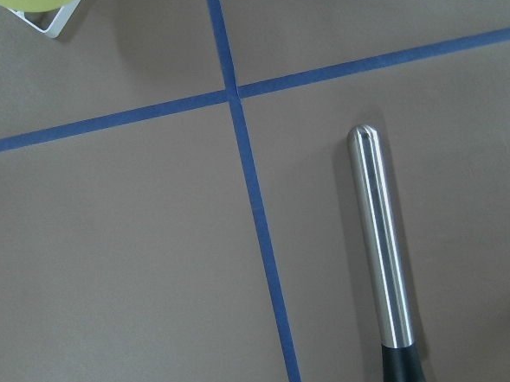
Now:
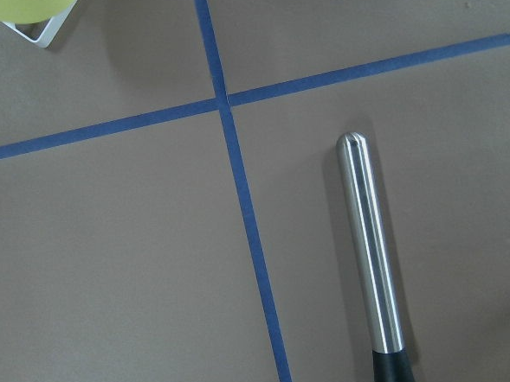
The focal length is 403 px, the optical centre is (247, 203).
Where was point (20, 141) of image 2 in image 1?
[28, 132]
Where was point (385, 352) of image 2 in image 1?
[395, 346]
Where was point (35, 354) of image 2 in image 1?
[42, 346]
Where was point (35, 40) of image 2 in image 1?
[44, 30]
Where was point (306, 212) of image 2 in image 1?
[316, 205]
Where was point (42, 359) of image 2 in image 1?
[50, 350]
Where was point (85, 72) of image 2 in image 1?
[94, 62]
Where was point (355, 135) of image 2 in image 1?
[366, 127]
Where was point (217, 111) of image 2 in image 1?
[227, 103]
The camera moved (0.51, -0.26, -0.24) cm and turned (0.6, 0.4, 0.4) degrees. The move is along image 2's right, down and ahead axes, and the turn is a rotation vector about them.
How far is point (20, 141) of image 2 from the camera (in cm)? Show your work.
Match in image 1: (28, 132)
Lens distortion: small
With the camera's turn undone = (28, 132) rotated by (-0.6, -0.4, -0.4) degrees = (24, 138)
Parallax in x = 24 - 20 = 4 px, too small to triangulate
Depth by eye ≈ 32.4 cm
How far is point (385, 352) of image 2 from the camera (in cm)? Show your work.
Match in image 1: (395, 346)
Lens distortion: small
With the camera's turn undone = (395, 346) rotated by (-0.6, -0.4, -0.4) degrees = (393, 349)
Parallax in x = 393 - 385 = 8 px, too small to triangulate
Depth by eye ≈ 31.2 cm
